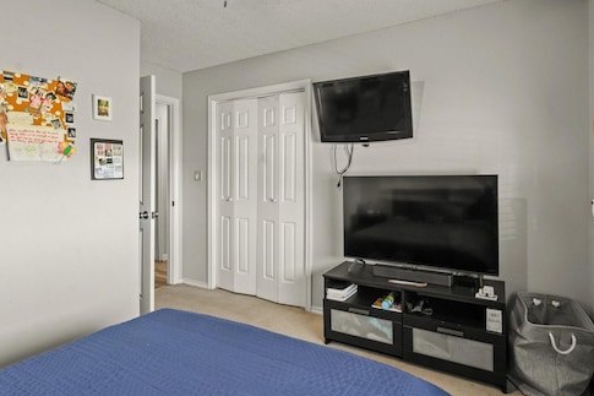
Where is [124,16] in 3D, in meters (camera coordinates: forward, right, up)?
(2.74, -1.32, 1.41)

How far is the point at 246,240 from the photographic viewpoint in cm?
388

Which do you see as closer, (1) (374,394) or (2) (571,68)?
(1) (374,394)

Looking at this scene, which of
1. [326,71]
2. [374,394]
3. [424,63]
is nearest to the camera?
[374,394]

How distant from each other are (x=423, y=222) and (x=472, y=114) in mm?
900

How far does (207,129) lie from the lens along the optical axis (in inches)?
161

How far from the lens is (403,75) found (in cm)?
255

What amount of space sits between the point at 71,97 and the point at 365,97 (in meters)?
2.10

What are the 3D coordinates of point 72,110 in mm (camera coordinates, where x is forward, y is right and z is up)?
(2466, -1502, 596)

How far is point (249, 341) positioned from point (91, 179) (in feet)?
5.80

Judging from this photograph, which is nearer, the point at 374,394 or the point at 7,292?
the point at 374,394

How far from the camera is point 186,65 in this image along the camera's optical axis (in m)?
3.96

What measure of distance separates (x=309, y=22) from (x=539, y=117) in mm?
1882

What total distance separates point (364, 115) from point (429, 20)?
2.96 feet

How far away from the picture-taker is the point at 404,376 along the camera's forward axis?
4.10ft

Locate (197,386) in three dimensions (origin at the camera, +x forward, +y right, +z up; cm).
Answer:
(125, -33, -64)

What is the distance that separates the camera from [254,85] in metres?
3.66

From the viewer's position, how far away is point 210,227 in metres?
4.12

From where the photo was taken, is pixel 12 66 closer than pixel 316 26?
Yes

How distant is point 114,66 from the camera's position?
269cm

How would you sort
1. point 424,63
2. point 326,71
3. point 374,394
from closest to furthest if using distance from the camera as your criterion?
point 374,394, point 424,63, point 326,71

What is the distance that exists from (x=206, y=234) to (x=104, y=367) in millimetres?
2813

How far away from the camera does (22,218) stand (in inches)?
88.3
